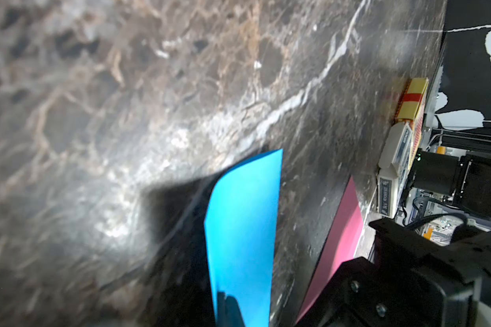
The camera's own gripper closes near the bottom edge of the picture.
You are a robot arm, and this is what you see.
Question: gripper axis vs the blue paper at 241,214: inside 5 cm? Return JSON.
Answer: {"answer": true}

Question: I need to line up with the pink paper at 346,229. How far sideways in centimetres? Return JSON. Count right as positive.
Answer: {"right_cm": 11.5}

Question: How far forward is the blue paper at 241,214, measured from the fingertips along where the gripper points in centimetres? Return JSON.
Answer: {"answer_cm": 1.8}

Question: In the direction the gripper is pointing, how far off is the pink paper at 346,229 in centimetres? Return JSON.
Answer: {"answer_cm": 12.5}

